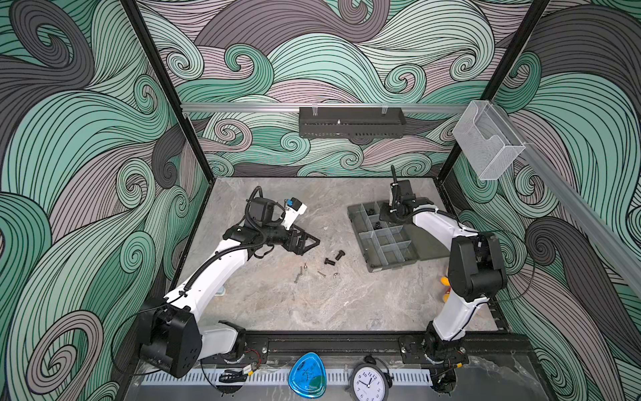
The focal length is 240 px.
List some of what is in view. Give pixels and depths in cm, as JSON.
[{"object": "white slotted cable duct", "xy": [337, 378], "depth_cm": 71.1}, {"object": "small analog alarm clock", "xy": [371, 380], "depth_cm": 68.0}, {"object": "silver long screw", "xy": [301, 267], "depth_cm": 93.2}, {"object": "black base rail", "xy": [335, 349], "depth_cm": 76.1}]
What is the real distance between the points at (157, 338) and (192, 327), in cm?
7.1
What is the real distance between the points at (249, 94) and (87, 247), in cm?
70.0
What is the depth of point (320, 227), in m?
1.05
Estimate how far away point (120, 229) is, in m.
0.71
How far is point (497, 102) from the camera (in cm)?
90.0
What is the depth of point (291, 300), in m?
0.86
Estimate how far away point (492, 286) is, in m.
0.50
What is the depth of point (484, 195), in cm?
97.2
